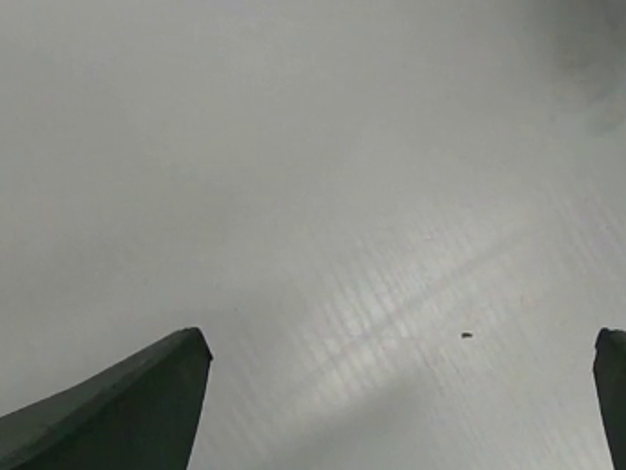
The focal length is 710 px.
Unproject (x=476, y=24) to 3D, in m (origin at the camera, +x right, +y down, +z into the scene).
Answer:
(0.063, -0.080, 0.268)

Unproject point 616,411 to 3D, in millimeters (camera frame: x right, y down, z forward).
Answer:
(58, 34, 129)

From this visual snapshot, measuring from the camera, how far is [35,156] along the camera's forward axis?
0.246 m

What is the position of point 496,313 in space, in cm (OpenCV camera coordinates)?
(6.6, 2.8, 24.8)

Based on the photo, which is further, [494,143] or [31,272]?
[494,143]

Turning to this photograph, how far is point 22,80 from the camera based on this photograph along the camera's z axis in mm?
250

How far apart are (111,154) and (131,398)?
14.9 centimetres

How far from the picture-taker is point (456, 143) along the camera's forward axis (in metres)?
0.258

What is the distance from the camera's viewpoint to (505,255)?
252 millimetres

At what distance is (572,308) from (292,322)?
0.335 feet

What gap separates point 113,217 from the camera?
0.800 ft

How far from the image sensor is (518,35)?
0.880 feet

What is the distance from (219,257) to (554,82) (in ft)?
0.466

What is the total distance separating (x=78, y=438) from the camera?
0.097m

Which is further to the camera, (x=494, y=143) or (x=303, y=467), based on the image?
(x=494, y=143)

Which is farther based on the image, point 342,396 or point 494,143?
point 494,143

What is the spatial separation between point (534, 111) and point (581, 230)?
4.9 cm

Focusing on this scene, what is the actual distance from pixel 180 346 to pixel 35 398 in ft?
0.384

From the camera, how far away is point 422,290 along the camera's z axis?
247 mm

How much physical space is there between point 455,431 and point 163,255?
115 millimetres

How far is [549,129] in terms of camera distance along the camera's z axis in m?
0.262
